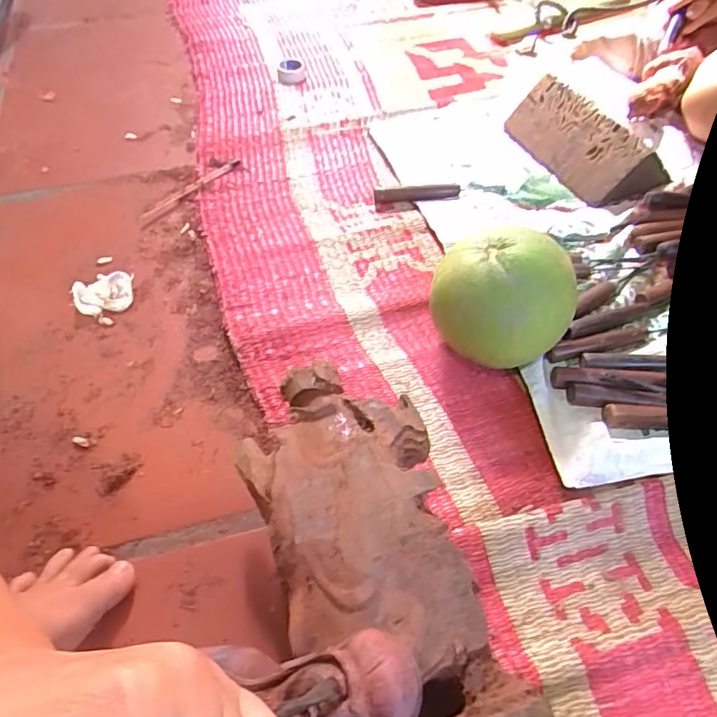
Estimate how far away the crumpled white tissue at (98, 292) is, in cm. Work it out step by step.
Edges: (72, 300), (133, 288)
Real size: about 7.0 cm
Size in the image = sqrt((133 - 72)^2 + (300 - 288)^2) = 62 px
Focal length: about 530 px
Depth = focal length * real size / size in the image = 530 * 7.0 / 62 = 59.8 cm
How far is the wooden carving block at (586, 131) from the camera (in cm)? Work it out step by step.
Edges: (543, 76), (668, 183)
Real size: about 21.9 cm
Size in the image = sqrt((668 - 543)^2 + (183 - 76)^2) = 165 px
Depth = focal length * real size / size in the image = 530 * 21.9 / 165 = 70.3 cm
